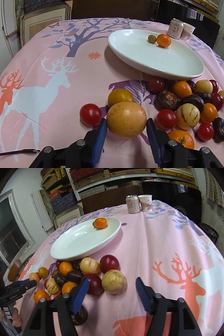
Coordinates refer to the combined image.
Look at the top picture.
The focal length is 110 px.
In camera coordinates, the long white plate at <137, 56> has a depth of 0.260 meters.
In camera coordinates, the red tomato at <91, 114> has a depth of 0.136 meters.
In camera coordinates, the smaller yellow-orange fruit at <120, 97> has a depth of 0.148 meters.
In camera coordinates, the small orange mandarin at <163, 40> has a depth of 0.311 meters.
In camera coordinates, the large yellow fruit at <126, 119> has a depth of 0.108 meters.
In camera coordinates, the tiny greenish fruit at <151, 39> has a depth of 0.329 meters.
